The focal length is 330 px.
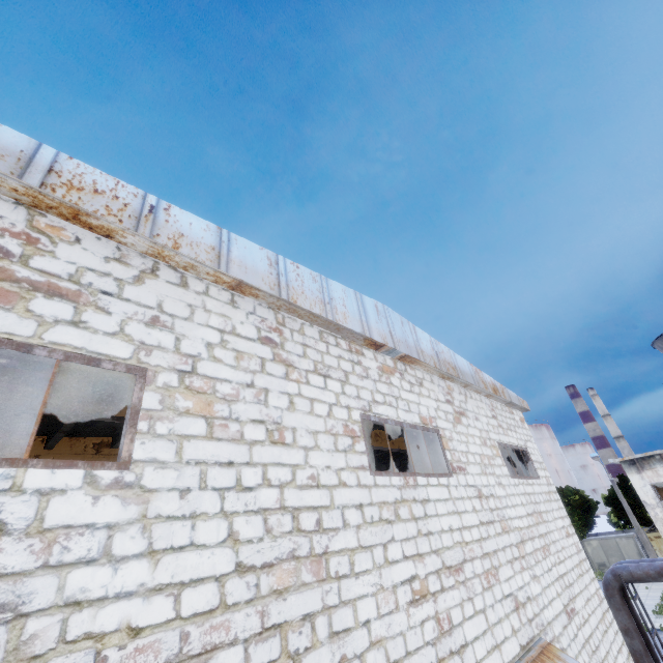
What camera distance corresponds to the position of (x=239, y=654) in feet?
9.82

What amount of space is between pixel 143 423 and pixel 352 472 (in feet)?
10.1

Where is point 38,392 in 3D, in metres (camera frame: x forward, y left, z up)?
(6.52, 5.76, -1.19)

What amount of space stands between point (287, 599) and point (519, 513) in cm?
784

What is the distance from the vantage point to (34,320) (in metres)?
3.06

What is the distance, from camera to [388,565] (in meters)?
4.73

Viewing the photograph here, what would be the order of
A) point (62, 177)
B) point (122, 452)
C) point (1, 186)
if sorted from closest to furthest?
point (122, 452) < point (1, 186) < point (62, 177)

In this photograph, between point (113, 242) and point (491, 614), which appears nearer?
point (113, 242)

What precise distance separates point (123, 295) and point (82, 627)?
2.95 meters

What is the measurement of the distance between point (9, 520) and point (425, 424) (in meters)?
6.71

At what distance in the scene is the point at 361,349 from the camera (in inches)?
273

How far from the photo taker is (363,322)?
689cm

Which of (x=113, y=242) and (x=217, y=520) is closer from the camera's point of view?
(x=217, y=520)

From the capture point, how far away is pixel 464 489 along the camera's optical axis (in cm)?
729

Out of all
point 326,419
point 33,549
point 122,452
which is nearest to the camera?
point 33,549

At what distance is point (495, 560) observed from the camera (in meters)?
6.83

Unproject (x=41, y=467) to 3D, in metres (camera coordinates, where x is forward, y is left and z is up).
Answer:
(2.65, 2.32, -1.09)

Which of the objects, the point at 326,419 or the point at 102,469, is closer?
the point at 102,469

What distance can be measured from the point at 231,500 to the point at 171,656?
122 centimetres

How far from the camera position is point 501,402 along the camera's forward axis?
12.1 metres

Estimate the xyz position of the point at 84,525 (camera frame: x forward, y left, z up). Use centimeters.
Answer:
(265, 198, -156)

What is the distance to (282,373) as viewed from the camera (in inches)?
196

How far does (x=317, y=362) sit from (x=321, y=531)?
2520mm
